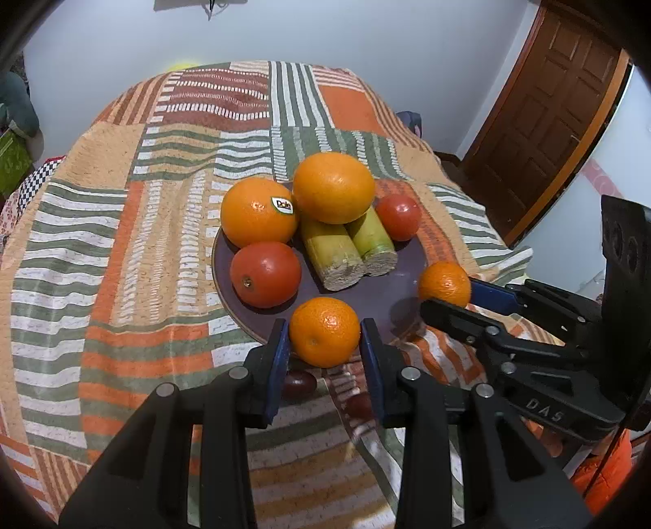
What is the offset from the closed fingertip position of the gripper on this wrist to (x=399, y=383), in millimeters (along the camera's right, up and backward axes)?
(25, -5, 57)

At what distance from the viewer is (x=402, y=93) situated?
4.122 ft

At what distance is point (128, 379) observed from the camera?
0.12 m

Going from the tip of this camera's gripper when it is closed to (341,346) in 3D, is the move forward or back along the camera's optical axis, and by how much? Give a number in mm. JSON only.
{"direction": "back", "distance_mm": 26}

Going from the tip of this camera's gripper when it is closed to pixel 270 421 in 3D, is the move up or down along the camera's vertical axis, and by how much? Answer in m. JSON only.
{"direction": "down", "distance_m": 0.017}

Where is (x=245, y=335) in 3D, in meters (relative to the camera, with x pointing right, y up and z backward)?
(-0.056, -0.051, -0.163)

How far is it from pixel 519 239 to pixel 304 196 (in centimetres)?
135.0

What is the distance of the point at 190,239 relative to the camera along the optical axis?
7.83 inches

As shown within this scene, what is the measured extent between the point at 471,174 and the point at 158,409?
234.3 cm

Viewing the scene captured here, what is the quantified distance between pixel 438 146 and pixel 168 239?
213.4 centimetres

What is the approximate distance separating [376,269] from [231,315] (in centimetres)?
12.6

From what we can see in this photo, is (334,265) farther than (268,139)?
No

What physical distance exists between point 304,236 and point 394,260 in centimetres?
8.0

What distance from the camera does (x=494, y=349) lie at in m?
0.09

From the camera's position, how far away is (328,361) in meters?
0.11

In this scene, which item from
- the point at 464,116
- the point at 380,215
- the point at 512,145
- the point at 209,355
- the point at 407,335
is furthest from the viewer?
the point at 464,116

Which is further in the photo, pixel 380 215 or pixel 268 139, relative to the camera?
pixel 268 139

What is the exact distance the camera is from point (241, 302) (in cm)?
17.7

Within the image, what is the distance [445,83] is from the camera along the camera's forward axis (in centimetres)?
124.0

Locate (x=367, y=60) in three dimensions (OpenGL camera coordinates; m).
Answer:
(0.224, 1.094, -1.011)

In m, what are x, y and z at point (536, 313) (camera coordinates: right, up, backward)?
(0.145, -0.035, -0.125)

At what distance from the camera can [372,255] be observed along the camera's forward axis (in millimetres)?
201

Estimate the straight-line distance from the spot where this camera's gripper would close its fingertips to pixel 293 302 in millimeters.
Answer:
71

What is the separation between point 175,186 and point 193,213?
0.254ft

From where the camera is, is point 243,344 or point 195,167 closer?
point 243,344

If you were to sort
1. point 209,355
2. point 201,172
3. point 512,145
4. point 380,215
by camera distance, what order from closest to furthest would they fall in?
point 209,355
point 380,215
point 201,172
point 512,145

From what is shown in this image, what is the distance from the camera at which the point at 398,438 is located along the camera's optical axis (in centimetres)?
13.9
